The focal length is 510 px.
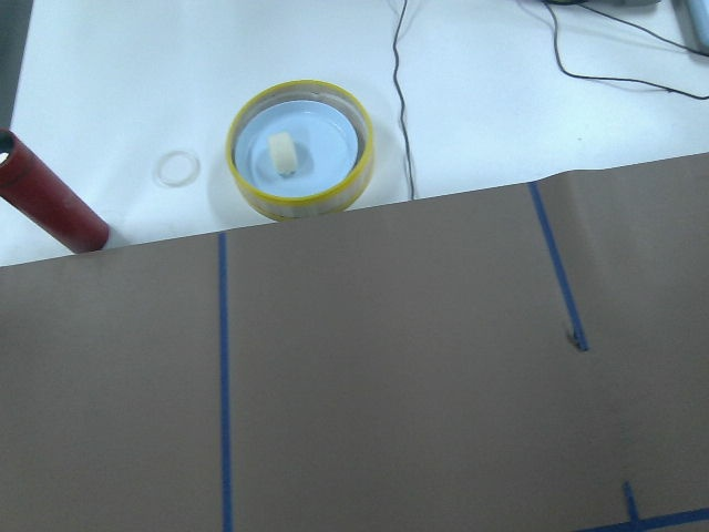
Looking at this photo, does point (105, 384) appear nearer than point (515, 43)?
Yes

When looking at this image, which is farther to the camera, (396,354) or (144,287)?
(144,287)

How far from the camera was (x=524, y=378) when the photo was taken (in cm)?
55.8

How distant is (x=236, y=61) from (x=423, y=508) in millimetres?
756

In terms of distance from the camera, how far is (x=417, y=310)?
1.952 feet

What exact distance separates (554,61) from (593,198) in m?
0.35

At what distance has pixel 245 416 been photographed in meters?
0.56

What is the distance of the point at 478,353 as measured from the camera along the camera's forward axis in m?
0.57

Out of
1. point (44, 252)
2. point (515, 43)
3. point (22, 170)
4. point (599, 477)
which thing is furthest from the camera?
point (515, 43)

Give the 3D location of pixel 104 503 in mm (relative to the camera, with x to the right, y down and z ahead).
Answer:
(-261, 246, 534)

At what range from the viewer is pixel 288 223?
651mm

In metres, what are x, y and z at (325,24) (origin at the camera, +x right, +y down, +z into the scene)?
(-0.053, -0.437, 0.923)

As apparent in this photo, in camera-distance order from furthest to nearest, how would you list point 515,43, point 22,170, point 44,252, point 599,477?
point 515,43, point 44,252, point 22,170, point 599,477

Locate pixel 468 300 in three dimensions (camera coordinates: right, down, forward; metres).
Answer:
(0.132, 0.038, 0.596)

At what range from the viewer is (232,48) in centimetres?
90.2

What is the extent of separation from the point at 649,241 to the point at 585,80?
0.36 meters

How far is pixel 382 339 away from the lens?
1.917 feet

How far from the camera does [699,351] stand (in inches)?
21.95

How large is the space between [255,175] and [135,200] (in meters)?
0.19

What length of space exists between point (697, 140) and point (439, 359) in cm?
56.3

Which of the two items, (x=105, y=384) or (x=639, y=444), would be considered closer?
(x=639, y=444)

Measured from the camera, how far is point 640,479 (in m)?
0.51

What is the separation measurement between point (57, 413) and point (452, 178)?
60.3 centimetres
